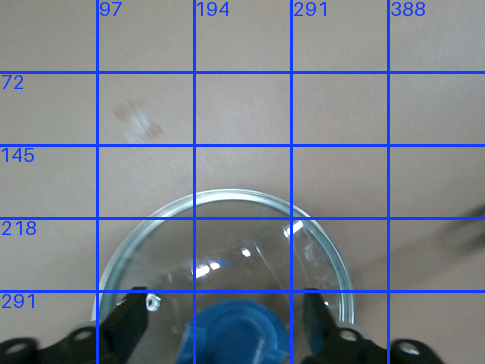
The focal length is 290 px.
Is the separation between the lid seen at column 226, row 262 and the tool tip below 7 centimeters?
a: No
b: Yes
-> b
